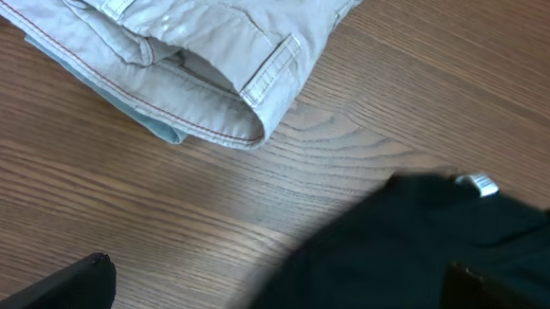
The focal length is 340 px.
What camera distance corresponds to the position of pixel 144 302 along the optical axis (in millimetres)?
296

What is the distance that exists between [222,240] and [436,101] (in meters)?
0.259

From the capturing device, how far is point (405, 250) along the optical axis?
34.3 cm

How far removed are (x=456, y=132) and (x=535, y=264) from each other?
0.561ft

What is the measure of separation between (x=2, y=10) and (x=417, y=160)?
1.168 ft

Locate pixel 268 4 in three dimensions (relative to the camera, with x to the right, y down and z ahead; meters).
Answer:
(-0.004, -0.089, 0.203)

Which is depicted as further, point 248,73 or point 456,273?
point 248,73

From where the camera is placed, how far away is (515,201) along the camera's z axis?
375 millimetres

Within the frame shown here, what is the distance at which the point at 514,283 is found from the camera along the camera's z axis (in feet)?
1.203

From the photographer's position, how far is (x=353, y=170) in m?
0.337

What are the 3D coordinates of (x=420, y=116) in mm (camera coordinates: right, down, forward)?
(151, -39, 353)

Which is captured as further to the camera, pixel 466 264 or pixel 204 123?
pixel 466 264

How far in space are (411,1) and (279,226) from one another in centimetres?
26.9

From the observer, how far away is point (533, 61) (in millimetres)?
385

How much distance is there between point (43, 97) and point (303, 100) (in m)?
0.222

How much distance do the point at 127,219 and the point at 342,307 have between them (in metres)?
0.214

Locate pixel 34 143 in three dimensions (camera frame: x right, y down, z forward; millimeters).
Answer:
(-196, -9, 282)

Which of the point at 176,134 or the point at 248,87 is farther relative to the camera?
the point at 176,134

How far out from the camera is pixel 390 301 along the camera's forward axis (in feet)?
1.117

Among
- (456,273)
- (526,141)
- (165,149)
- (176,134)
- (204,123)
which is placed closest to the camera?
(456,273)

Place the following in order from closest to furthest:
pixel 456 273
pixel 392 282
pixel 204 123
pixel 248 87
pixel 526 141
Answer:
pixel 456 273 → pixel 248 87 → pixel 204 123 → pixel 392 282 → pixel 526 141

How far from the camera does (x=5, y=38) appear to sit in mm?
279

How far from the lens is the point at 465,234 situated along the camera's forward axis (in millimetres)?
355
